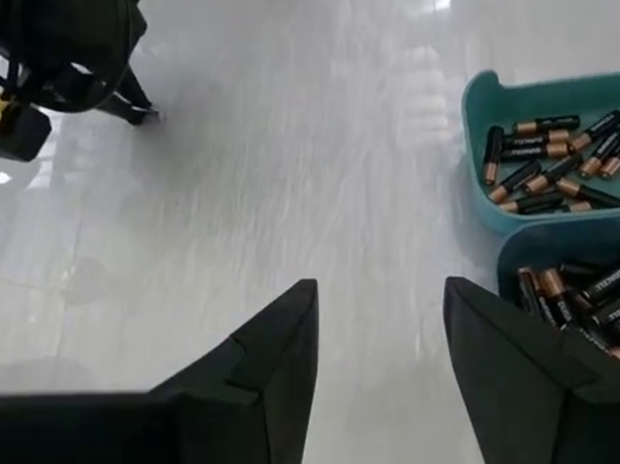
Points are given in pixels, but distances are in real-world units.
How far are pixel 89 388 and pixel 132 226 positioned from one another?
12.4 centimetres

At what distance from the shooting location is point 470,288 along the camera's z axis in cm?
9.6

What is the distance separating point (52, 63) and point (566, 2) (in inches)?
15.03

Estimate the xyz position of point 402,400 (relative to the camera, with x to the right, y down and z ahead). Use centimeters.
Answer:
(5.9, 10.7, 28.1)

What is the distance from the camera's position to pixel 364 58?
37.0cm

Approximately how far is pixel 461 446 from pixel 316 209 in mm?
183

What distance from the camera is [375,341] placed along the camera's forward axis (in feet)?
0.975

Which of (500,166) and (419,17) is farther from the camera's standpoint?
(419,17)

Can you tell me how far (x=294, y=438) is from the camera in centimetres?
8.0

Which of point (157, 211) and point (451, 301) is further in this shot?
point (157, 211)

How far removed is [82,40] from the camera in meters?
0.283

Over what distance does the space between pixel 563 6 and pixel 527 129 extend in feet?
0.413

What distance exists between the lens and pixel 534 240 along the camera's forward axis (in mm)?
251

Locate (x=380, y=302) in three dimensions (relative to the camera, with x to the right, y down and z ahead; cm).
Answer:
(4.8, 4.8, 30.4)

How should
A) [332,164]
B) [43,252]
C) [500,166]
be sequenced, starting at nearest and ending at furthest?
[500,166], [332,164], [43,252]

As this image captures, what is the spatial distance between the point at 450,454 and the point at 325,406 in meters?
0.081

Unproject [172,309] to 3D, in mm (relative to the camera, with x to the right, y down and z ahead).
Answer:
(-100, 57, 339)

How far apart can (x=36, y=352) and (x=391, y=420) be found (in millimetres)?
269

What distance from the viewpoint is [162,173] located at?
0.379 meters

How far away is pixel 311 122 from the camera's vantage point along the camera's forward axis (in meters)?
0.362

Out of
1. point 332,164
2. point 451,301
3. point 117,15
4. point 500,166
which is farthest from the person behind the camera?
point 332,164

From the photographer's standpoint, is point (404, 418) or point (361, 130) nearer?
point (404, 418)

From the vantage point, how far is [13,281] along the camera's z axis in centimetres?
37.9
